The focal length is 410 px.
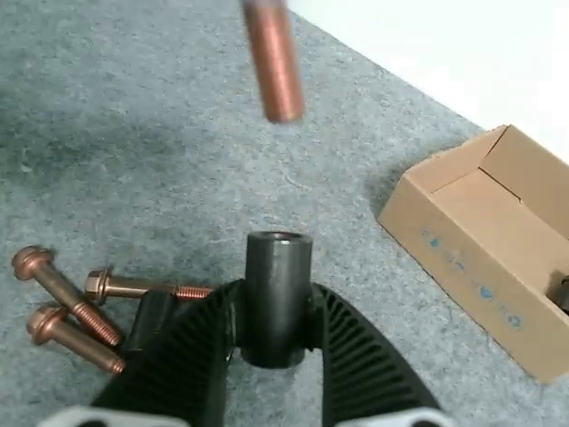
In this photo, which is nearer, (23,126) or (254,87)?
(23,126)

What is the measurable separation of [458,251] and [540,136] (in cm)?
23.0

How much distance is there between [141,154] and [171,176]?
3.1 cm

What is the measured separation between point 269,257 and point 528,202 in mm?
334

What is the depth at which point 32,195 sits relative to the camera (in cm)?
26.8

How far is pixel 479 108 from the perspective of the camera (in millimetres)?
437

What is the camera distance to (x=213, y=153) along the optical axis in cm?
32.6

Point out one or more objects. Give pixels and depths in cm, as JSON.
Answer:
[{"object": "cardboard box", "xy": [490, 233], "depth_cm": 33.1}, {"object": "dark sleeve", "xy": [276, 296], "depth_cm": 11.3}]

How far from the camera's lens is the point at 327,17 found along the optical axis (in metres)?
0.51

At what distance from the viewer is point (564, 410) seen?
0.789ft

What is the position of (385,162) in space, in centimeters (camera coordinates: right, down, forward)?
(8.9, -4.5, 36.4)

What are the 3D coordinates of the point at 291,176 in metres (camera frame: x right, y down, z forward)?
(0.006, -0.029, 0.327)

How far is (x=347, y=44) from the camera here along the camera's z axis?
1.661ft

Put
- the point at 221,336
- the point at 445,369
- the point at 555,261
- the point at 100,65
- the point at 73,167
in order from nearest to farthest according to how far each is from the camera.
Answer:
the point at 221,336 < the point at 445,369 < the point at 73,167 < the point at 555,261 < the point at 100,65

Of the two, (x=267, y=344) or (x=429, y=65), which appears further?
(x=429, y=65)

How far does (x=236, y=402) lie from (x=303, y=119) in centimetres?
25.5

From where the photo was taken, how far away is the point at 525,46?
0.38m

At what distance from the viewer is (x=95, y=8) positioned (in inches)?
17.19
